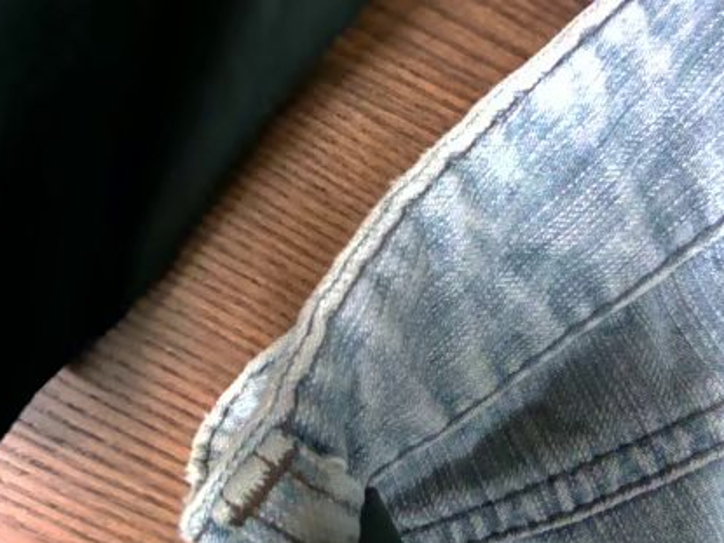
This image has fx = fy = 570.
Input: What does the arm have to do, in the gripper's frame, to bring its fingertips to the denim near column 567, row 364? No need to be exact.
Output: Should be 4 centimetres right, 2 centimetres up and 1 centimetre forward.
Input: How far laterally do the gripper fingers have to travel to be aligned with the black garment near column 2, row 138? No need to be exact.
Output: It's 3 centimetres left.
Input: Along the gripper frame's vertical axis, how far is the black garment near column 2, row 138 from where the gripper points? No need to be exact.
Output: Offset is 6 centimetres up.
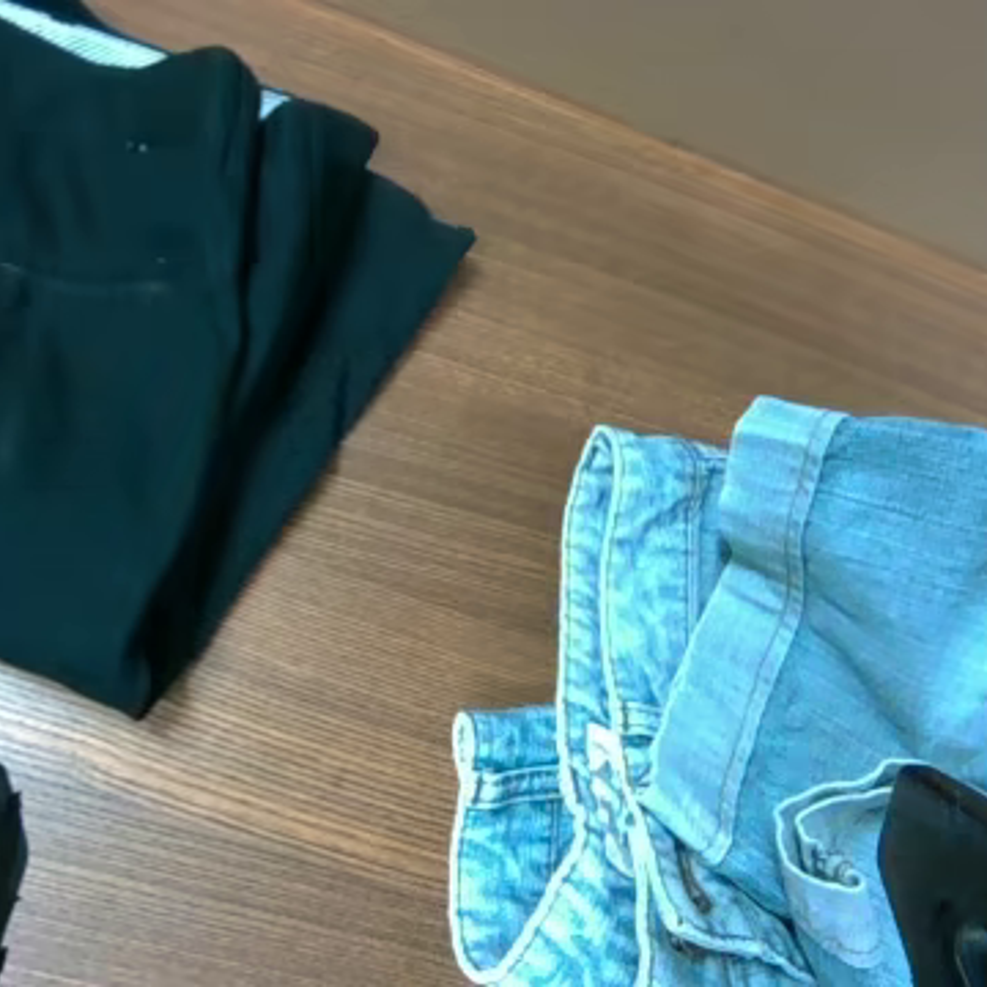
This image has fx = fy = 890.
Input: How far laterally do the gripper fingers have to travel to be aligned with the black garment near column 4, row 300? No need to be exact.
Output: It's 16 centimetres left.
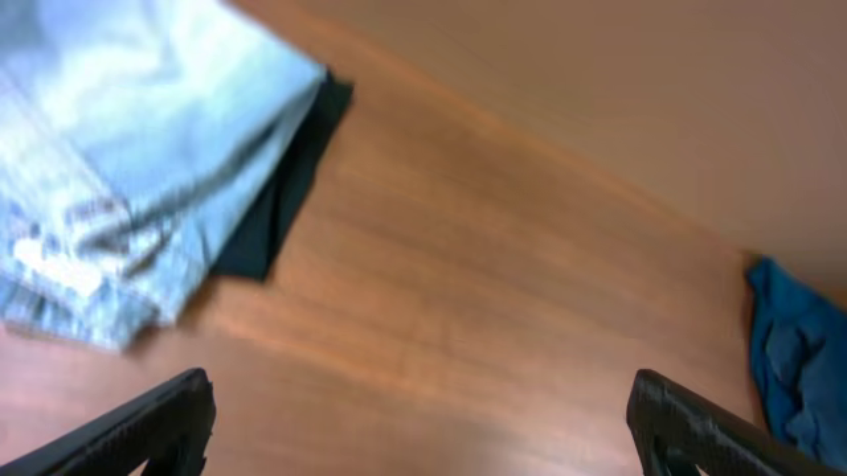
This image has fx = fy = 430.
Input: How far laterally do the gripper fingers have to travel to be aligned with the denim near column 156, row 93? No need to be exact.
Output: It's 21 centimetres left.
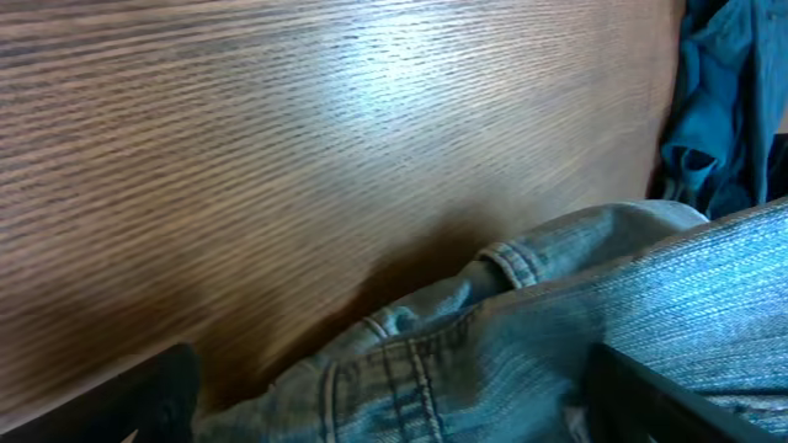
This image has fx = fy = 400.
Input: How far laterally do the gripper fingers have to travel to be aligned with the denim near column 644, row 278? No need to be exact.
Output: It's 6 centimetres right.
